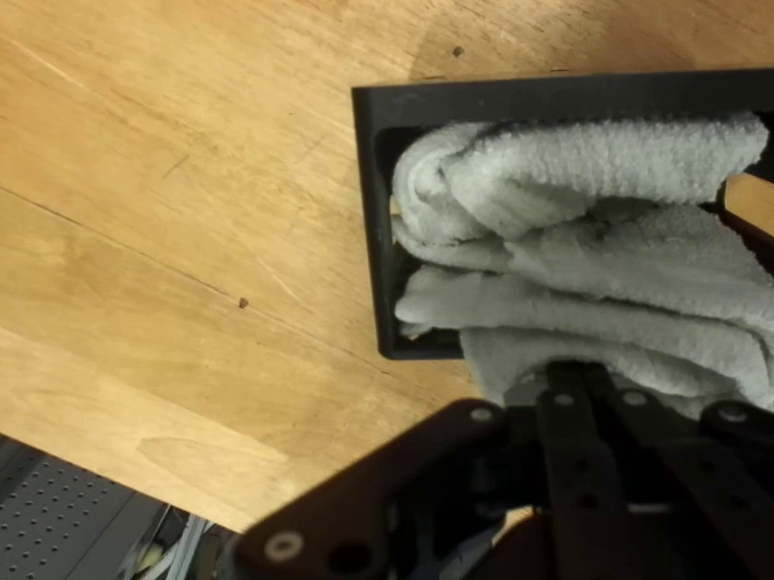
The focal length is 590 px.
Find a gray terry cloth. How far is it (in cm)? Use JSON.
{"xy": [628, 287], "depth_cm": 14.8}
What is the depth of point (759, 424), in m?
0.116
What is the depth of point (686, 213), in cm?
16.8
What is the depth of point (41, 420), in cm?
34.9
